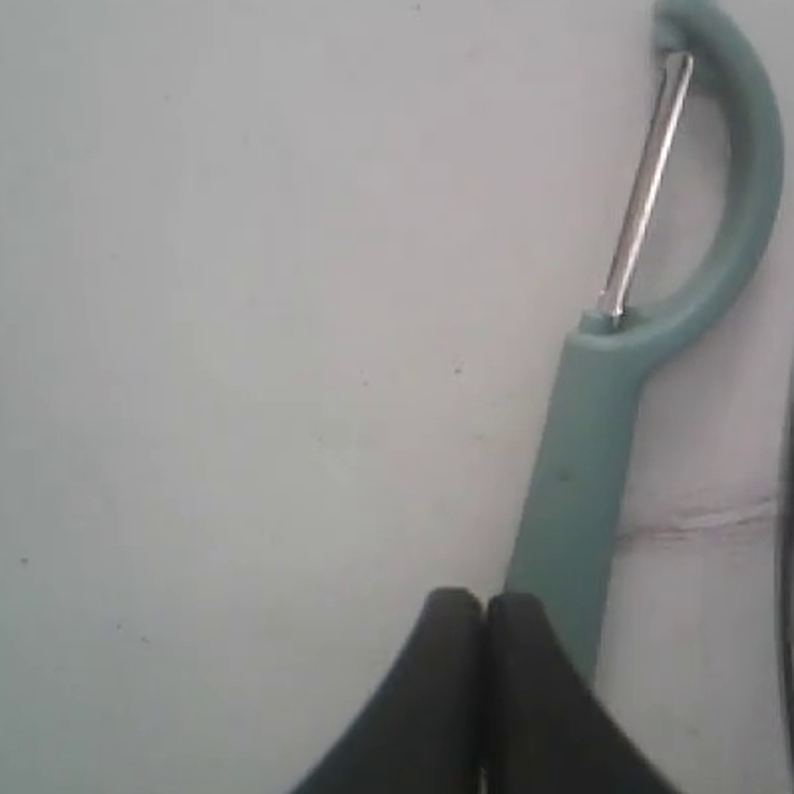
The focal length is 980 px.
Suppose a fan blew on the peeler located at (582, 472) from the side that faces the centre of the picture. Which way would it get pushed, left or right?

Right.

Would turning the camera right swing it away from or toward the peeler located at (582, 472)?

Toward.

